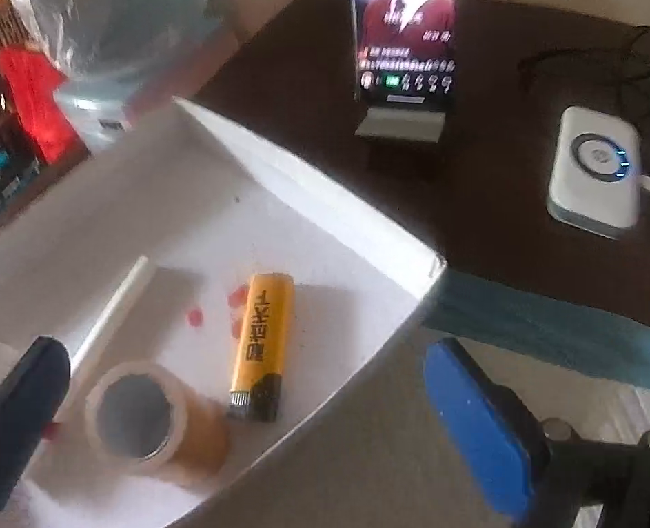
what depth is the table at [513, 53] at about 31.8 centimetres
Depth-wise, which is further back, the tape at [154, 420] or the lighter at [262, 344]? the lighter
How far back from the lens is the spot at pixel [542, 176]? about 24.1 centimetres
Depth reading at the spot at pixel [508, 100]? about 28.5 centimetres
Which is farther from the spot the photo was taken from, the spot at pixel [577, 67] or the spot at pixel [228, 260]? the spot at pixel [577, 67]
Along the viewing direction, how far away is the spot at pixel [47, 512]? about 17.2 centimetres
